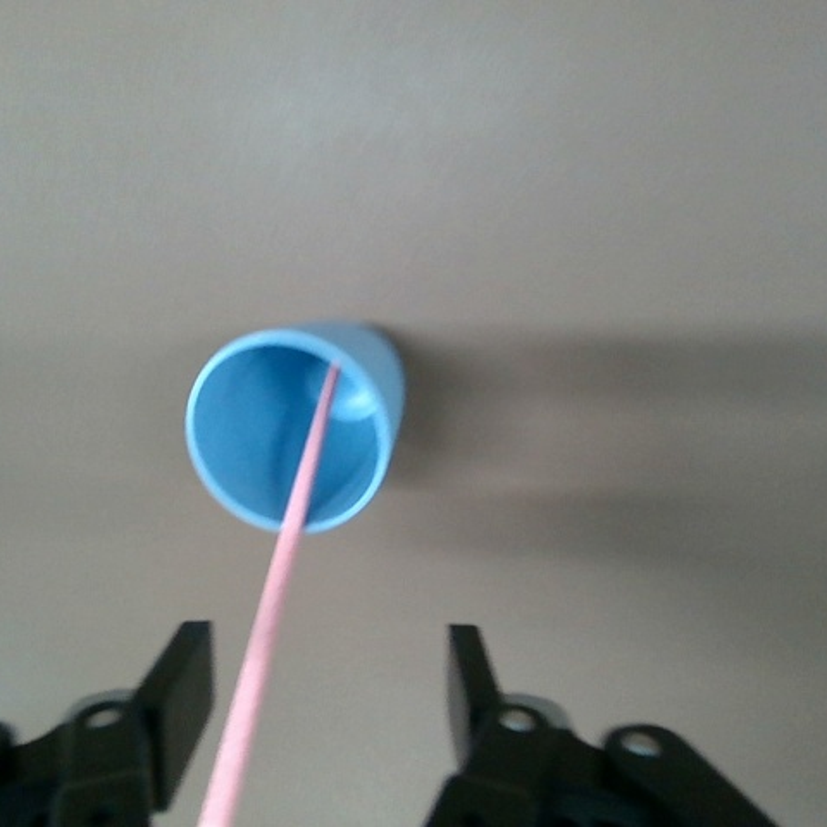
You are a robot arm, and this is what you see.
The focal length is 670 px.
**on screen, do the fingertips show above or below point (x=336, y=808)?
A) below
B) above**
B

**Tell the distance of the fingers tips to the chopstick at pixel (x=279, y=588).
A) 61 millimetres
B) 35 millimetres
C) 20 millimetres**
A

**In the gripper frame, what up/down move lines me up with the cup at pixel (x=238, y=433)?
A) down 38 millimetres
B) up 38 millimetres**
B

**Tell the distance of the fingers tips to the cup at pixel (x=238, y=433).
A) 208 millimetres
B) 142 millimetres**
B

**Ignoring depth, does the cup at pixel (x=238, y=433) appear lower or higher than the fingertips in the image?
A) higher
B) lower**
A

